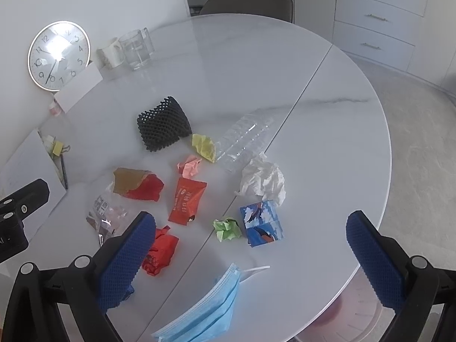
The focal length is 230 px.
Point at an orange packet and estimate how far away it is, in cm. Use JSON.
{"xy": [189, 190], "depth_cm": 37.0}
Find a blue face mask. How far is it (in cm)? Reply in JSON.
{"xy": [208, 318], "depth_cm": 22.8}
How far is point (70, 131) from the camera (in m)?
0.53
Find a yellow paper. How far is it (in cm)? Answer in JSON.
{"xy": [204, 146], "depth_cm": 42.8}
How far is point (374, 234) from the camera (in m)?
0.08
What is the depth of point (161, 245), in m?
0.30
